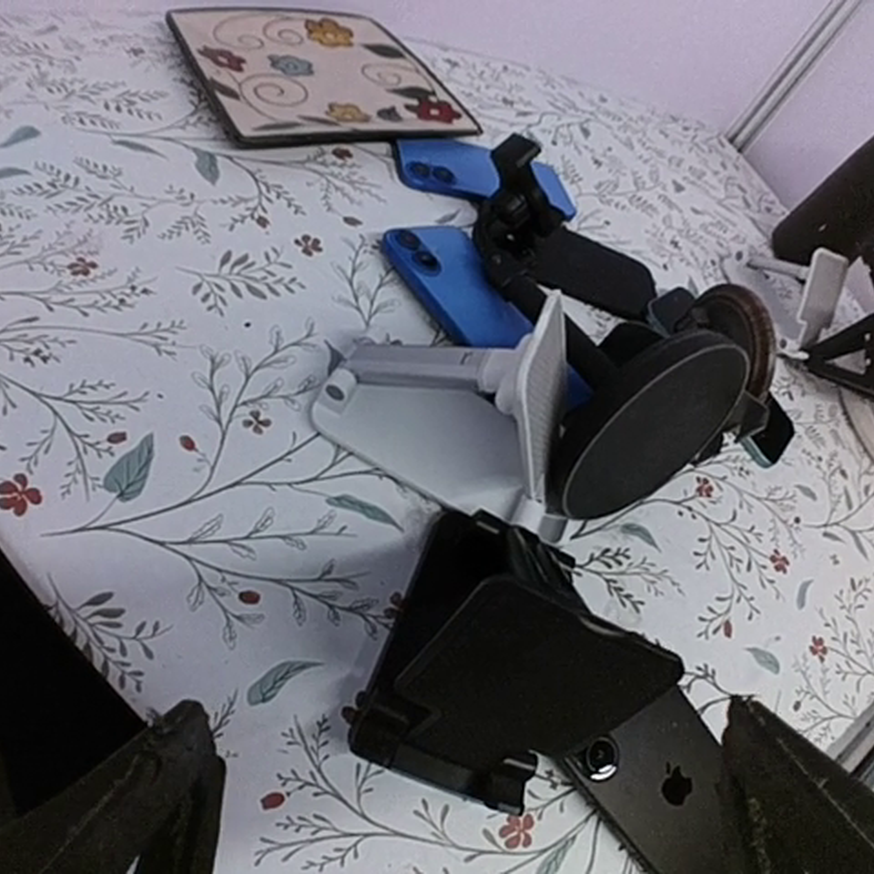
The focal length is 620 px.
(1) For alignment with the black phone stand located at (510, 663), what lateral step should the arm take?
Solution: 12 mm right
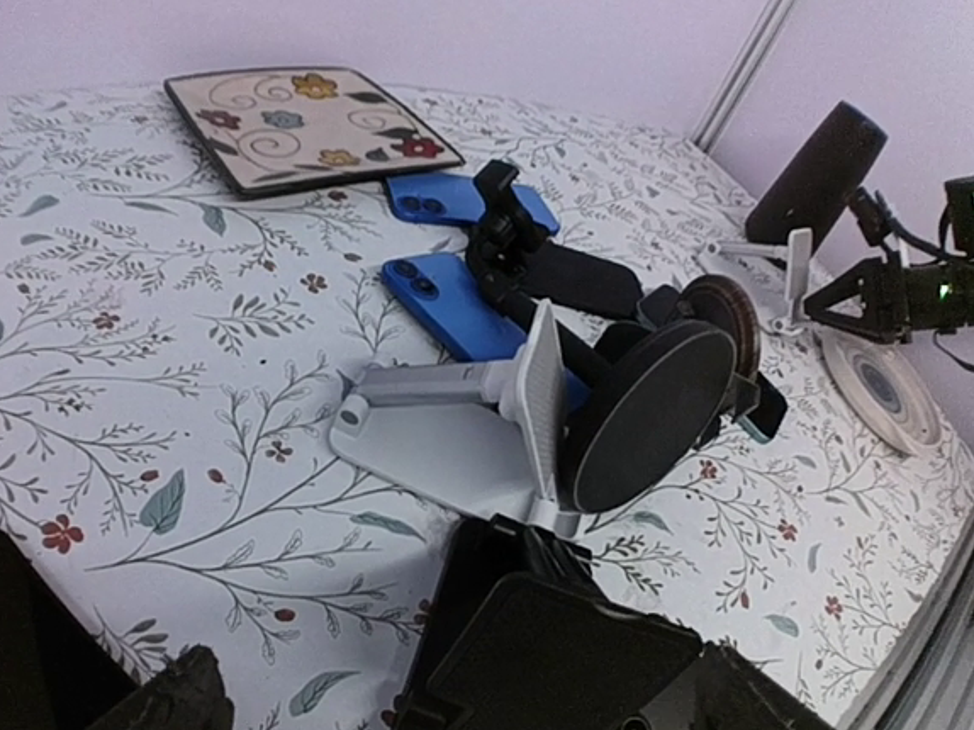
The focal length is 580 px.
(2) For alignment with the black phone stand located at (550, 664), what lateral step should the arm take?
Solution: 27 mm right
